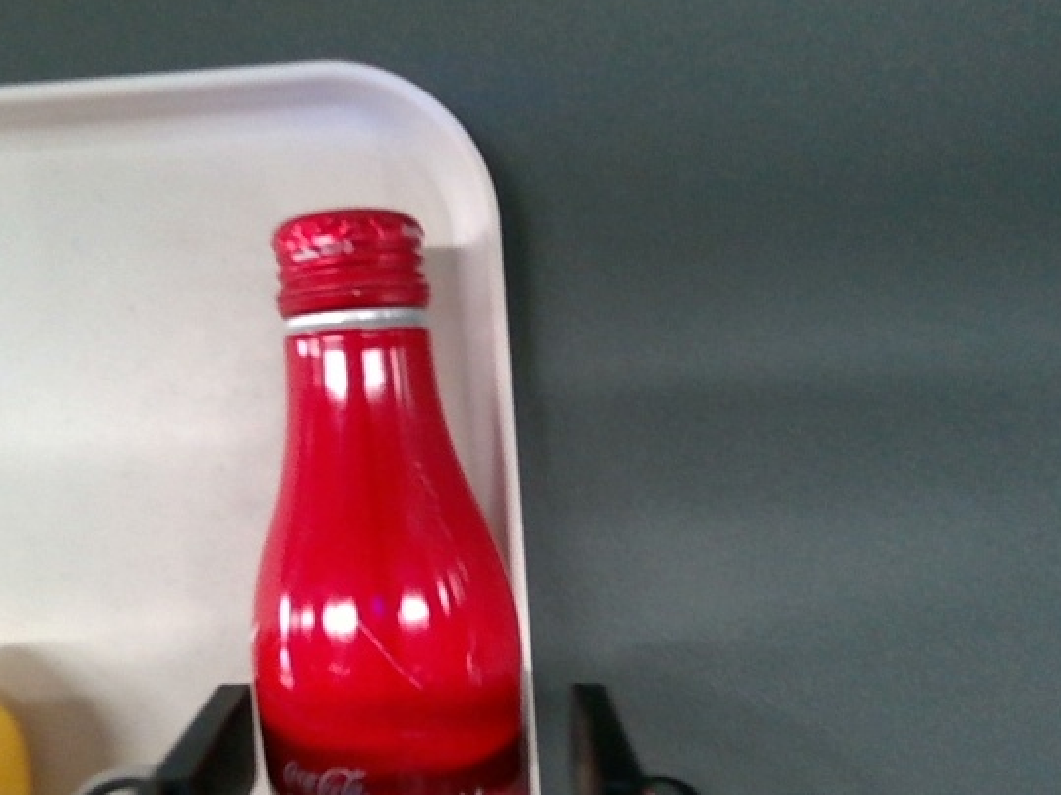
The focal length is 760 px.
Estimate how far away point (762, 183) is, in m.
0.170
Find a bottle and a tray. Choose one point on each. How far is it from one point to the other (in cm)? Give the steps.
Bottle: pixel (386, 630), depth ≈ 12.5 cm
Tray: pixel (50, 331), depth ≈ 16.9 cm
Difference across the image ≈ 9.7 cm
Depth difference = 16.9 - 12.5 = 4.4 cm
Straight-line distance = √(difference across the image² + depth difference²) = √(9.7² + 4.4²) = 10.7 cm
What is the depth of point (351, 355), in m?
0.130
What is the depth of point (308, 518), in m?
0.132
